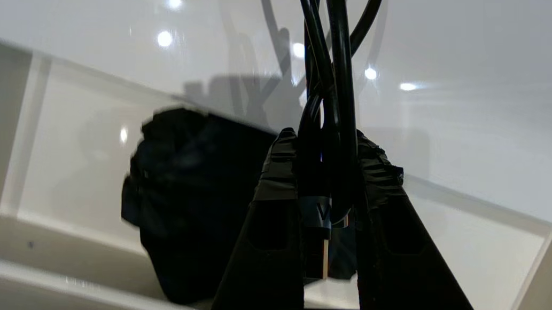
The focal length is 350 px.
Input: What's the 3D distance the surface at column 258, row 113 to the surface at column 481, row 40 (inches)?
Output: 5.5 inches
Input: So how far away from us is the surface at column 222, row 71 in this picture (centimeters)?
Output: 20.2 centimeters
